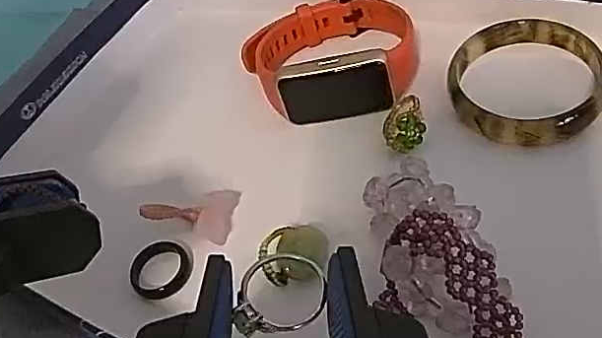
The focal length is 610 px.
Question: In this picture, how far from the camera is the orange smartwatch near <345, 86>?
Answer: ~21.9 centimetres.

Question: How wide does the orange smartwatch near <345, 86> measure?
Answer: ~6.1 centimetres.

